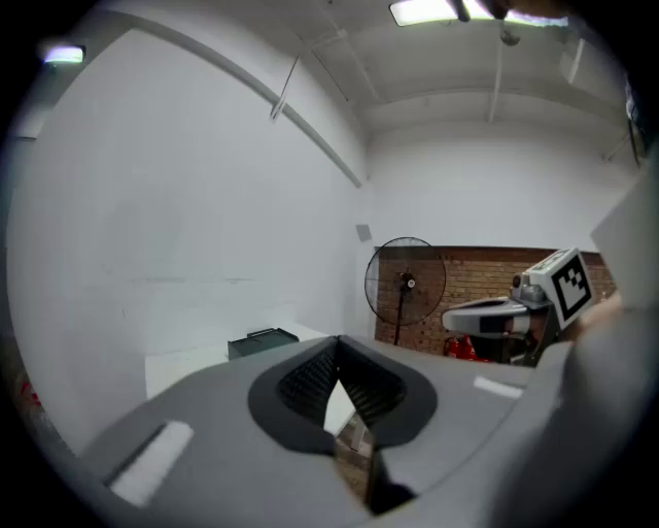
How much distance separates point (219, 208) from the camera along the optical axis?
0.552 meters

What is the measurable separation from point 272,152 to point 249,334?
98.0cm

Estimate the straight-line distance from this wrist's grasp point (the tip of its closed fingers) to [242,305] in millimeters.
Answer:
702

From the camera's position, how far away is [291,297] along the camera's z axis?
3.009 ft

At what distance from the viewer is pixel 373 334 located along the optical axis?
1.774 m

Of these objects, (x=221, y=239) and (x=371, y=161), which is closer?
(x=221, y=239)

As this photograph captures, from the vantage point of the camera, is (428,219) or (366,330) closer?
(428,219)

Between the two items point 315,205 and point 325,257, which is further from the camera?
point 325,257

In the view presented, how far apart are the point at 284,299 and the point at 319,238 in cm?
50.5

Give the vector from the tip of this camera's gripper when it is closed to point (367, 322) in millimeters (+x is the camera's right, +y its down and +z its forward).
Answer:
(405, 614, 1565)

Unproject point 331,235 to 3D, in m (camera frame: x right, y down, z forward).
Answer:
(0.003, -0.227, 1.249)

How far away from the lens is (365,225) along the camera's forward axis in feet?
5.211

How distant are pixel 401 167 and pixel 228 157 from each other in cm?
172.6

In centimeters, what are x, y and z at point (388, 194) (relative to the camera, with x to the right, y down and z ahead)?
(64.8, -77.2, 159.4)

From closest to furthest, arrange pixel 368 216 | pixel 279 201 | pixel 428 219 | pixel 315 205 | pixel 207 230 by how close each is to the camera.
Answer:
pixel 207 230
pixel 279 201
pixel 315 205
pixel 428 219
pixel 368 216

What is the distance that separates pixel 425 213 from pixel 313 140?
4.089 ft

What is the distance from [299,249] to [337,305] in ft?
2.224

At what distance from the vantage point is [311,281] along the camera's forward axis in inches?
41.94

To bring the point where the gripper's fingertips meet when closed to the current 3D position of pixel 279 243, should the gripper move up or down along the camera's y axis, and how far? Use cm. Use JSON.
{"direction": "up", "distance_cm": 16.2}

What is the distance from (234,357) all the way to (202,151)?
0.807 m

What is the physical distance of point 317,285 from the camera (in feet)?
3.699

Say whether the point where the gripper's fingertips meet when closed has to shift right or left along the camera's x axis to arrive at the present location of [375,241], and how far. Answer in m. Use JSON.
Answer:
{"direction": "right", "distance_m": 0.480}

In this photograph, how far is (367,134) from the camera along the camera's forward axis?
1757 millimetres

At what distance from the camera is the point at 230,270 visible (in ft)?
1.997

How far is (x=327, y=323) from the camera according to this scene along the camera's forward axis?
124.9 centimetres

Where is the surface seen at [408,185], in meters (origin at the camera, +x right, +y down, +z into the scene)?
(0.848, -0.857, 1.491)

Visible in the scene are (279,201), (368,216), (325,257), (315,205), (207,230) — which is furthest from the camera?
(368,216)
